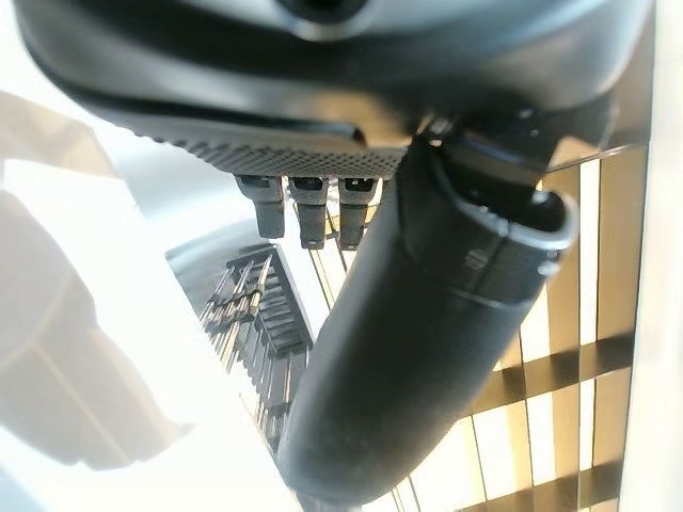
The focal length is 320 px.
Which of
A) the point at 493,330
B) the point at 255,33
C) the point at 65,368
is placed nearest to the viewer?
the point at 255,33

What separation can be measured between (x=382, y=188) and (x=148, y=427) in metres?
0.114

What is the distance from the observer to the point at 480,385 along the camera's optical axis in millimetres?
72

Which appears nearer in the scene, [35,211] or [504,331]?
[504,331]

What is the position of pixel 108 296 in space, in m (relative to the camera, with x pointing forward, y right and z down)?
(0.109, -0.081, 0.009)

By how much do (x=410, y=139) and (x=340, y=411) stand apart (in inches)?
2.41

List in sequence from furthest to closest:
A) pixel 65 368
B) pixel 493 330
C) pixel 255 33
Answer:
pixel 65 368 > pixel 493 330 > pixel 255 33

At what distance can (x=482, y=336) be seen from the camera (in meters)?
0.061

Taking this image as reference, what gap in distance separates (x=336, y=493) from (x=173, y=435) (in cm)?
6.7

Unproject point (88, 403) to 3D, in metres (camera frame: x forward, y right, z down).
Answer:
(0.094, -0.076, 0.038)

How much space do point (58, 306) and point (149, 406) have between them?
44mm

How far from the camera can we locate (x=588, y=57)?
4.2cm

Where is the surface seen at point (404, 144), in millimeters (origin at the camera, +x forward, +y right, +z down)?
(63, 10, -24)

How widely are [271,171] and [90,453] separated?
0.302 feet

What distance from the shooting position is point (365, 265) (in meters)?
0.068

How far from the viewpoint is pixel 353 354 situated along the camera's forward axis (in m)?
0.072

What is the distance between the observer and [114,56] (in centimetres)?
4.2

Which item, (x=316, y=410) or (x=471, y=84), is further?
(x=316, y=410)

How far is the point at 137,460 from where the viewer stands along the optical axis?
10.3 cm

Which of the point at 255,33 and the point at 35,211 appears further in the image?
the point at 35,211

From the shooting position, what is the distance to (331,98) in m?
0.048

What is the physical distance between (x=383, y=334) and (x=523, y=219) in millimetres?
33

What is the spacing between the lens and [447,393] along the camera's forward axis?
6.8cm
